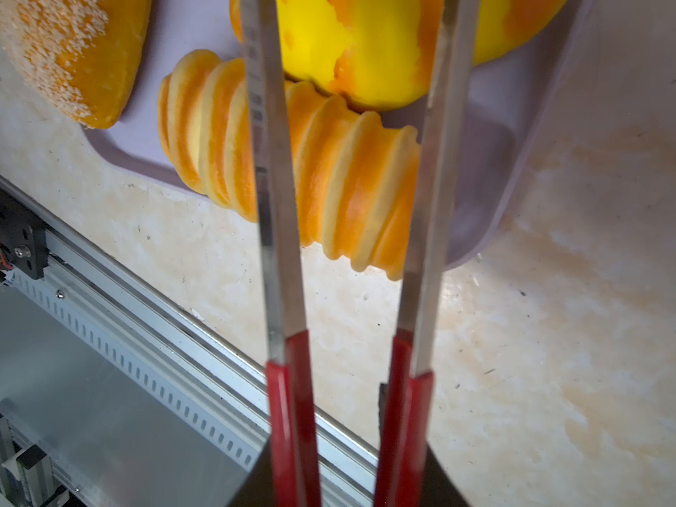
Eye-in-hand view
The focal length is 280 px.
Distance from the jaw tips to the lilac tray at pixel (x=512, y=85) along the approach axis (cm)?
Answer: approx. 6.9 cm
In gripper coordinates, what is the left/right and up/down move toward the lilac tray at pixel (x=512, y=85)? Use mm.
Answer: right: 70 mm, up: 91 mm
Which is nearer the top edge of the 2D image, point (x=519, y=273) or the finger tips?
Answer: point (x=519, y=273)
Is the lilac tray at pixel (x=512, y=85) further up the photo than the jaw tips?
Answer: yes
